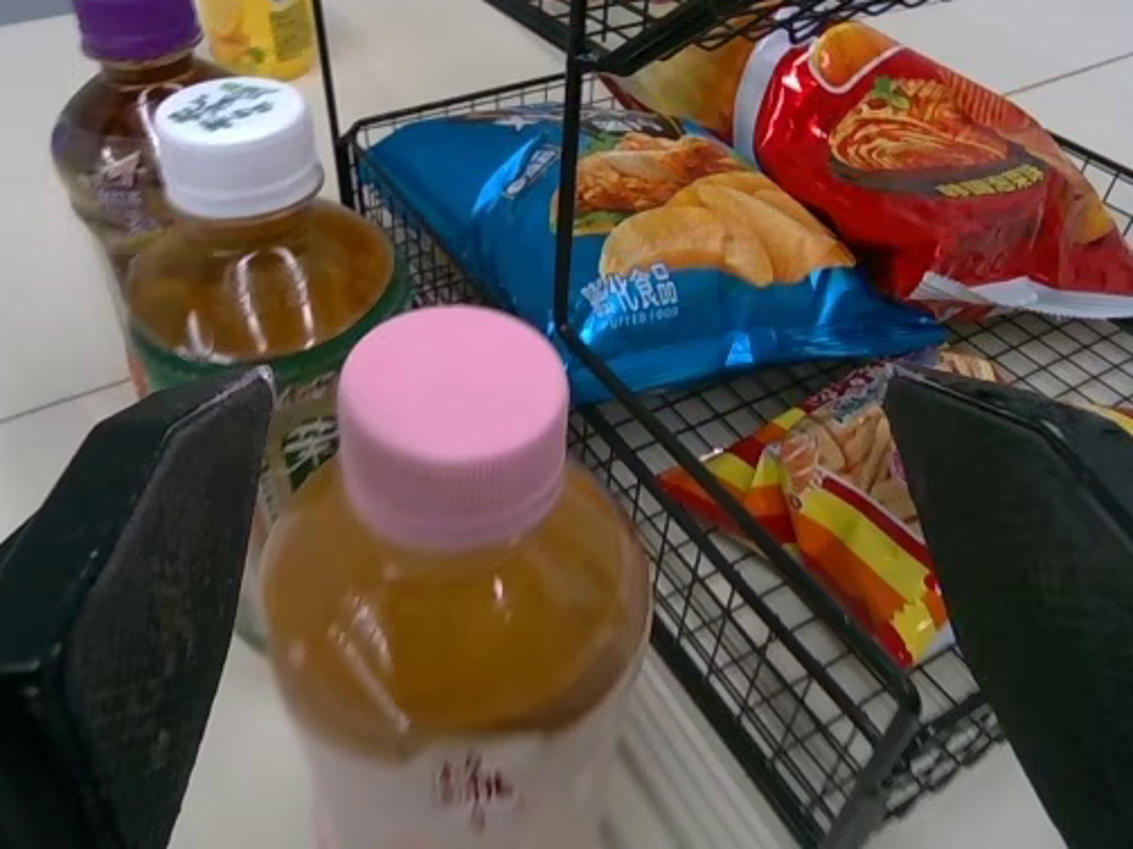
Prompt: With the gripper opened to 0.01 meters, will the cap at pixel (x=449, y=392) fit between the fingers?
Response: No

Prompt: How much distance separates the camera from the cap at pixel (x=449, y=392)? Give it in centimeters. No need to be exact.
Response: 11 centimeters

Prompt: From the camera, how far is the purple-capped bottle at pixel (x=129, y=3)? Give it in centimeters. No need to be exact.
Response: 22 centimeters

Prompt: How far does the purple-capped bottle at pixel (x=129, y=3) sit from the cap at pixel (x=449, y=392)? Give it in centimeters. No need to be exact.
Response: 16 centimeters

